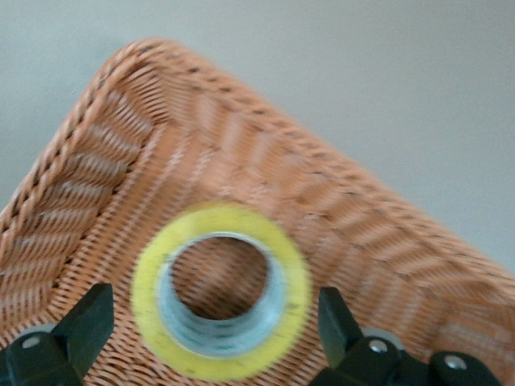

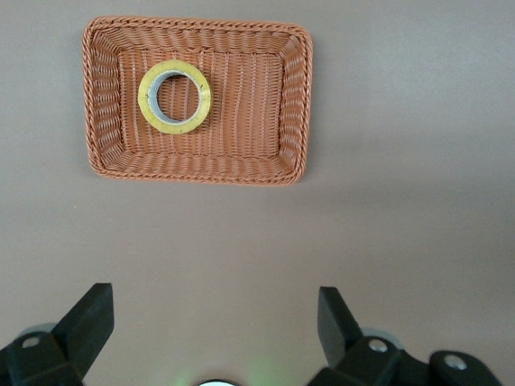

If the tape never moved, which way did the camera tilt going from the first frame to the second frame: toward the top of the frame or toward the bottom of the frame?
Toward the bottom of the frame.
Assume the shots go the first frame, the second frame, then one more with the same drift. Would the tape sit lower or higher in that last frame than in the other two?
Higher.
